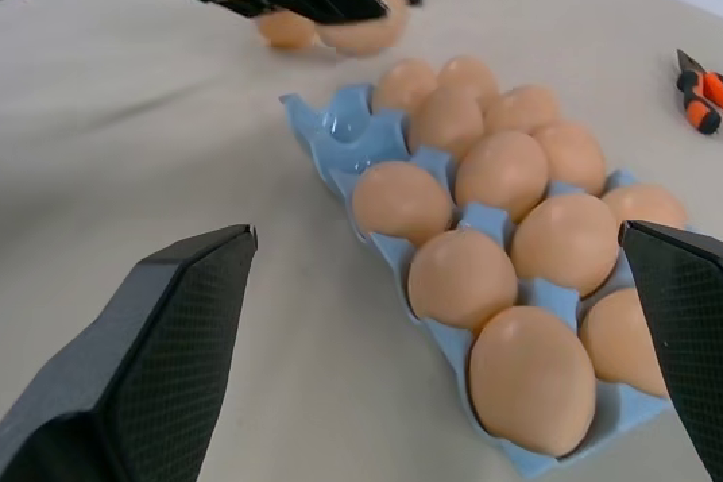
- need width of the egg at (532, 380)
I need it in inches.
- Somewhere near 1.7 in.
